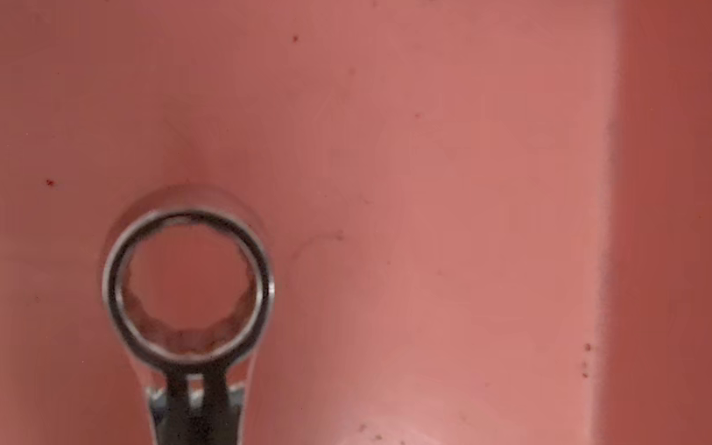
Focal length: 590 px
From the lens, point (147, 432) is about 9 cm away.
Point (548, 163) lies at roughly 10 cm from the camera.
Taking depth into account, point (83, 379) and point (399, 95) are 6 cm apart.
